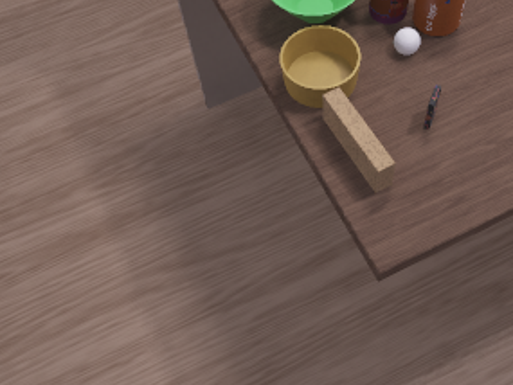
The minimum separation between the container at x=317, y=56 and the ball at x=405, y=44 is 6.3 centimetres.
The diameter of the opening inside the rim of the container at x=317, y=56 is 10.8 centimetres.
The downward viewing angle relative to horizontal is 61°.
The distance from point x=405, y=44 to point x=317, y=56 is 13.4 centimetres.
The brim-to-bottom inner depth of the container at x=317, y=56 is 4.8 centimetres.
